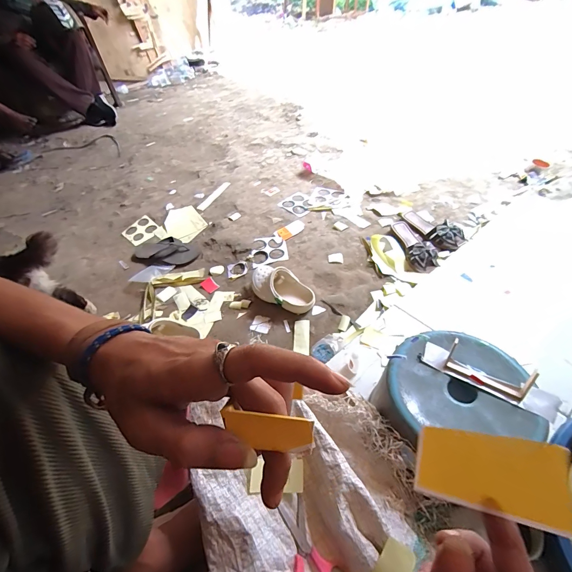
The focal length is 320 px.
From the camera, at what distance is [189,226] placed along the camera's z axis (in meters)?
1.331

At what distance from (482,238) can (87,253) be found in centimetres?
144.8

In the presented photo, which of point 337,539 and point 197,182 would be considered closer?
point 337,539

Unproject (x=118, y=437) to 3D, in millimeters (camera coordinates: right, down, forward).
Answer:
(-183, 165, 347)

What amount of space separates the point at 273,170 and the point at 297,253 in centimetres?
61.9

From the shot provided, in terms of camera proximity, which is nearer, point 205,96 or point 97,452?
point 97,452

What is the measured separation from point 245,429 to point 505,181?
1.571 m

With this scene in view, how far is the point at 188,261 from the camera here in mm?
1213

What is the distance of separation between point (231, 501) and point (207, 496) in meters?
0.034

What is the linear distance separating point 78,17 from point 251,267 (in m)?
1.972

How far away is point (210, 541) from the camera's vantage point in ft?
1.390

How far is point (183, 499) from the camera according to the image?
1.827ft

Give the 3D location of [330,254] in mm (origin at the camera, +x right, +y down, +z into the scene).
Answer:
(155, -109, 1118)

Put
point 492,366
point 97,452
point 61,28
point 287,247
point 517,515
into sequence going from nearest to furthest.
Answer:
point 517,515, point 97,452, point 492,366, point 287,247, point 61,28

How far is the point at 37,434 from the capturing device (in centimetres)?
25.7

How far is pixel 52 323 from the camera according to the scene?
0.794 ft

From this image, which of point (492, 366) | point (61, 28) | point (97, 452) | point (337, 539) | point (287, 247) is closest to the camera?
point (97, 452)

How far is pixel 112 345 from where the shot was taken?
0.222m

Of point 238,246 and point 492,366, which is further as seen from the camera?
point 238,246

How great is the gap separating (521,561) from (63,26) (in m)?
2.745

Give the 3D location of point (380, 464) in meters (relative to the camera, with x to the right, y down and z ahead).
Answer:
(0.147, 0.279, 0.497)

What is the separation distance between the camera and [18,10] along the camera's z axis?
1.776 meters

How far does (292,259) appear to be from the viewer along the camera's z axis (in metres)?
1.131
